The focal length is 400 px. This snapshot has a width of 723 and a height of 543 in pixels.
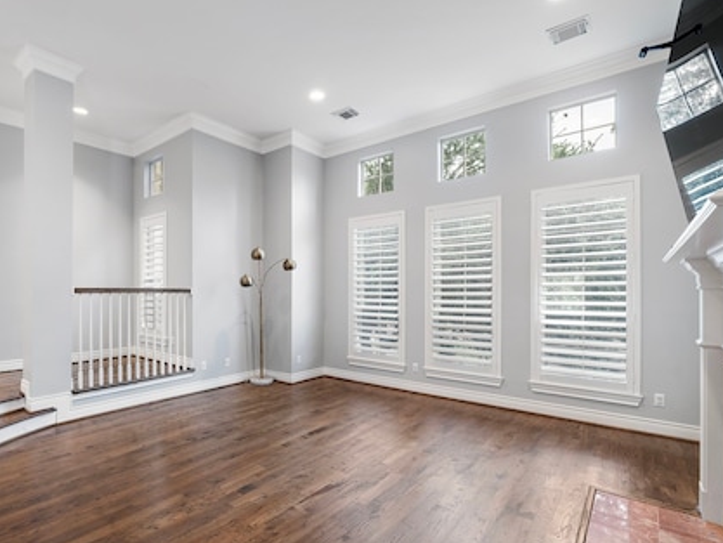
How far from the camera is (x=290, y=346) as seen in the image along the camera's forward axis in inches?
215

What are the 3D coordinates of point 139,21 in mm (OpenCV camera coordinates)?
(-1851, -2035, 3215)

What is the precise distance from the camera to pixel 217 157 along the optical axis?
5.24m

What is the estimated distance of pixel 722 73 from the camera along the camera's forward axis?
1713 millimetres

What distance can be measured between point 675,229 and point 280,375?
4.56 metres

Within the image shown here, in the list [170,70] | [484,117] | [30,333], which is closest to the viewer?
[30,333]

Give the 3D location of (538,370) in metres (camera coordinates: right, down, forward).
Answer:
(1.78, 1.05, 4.33)

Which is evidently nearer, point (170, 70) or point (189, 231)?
point (170, 70)

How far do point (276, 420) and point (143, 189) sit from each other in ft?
13.7

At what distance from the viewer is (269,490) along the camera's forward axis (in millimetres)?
2405

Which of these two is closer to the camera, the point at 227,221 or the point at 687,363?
the point at 687,363

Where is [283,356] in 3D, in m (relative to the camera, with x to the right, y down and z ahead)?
(-1.15, 1.23, 5.49)

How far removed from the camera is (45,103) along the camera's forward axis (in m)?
3.53

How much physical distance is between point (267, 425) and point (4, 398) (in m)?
2.42

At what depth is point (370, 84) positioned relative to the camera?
444 centimetres

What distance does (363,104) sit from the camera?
4894 millimetres

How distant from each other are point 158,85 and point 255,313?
3.02m

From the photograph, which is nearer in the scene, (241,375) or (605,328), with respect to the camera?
(605,328)

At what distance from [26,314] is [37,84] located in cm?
214

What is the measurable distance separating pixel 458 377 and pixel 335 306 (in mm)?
2016

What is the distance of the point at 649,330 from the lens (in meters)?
3.86

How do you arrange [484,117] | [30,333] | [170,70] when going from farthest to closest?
[484,117]
[170,70]
[30,333]

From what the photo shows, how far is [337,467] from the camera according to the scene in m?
2.80
